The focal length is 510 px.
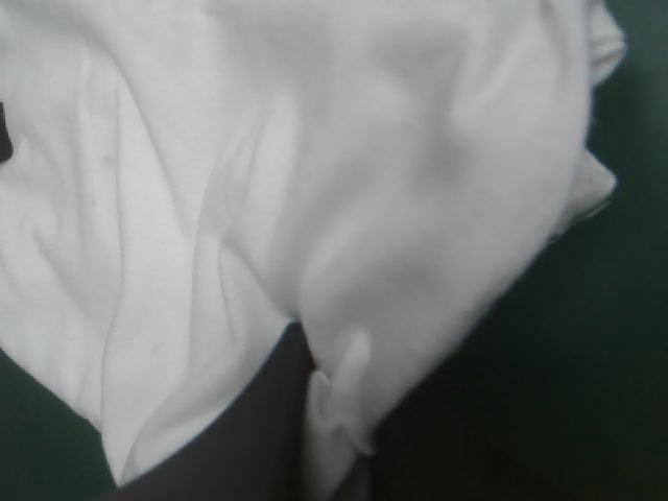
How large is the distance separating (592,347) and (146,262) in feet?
0.428

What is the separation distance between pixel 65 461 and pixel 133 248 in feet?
0.325

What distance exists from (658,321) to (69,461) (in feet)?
0.683

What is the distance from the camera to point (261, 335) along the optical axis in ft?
0.432

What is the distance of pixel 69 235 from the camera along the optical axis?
0.196 meters

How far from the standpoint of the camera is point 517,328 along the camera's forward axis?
10.5cm

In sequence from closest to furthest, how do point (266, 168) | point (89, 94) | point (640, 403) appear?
1. point (640, 403)
2. point (266, 168)
3. point (89, 94)

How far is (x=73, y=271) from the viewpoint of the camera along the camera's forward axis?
19.4 centimetres

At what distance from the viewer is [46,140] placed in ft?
0.669

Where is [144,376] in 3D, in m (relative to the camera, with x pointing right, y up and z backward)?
(-0.059, -0.047, -0.162)

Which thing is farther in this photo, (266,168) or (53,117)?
(53,117)

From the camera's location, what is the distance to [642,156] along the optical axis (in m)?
0.091

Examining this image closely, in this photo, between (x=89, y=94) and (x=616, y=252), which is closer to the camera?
(x=616, y=252)

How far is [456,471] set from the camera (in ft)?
0.216

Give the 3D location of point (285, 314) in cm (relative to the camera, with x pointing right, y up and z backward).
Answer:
(-1.2, -2.2, -12.9)

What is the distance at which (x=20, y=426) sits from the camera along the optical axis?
8.79 inches

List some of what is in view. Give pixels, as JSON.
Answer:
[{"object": "T-shirt", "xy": [313, 157]}]
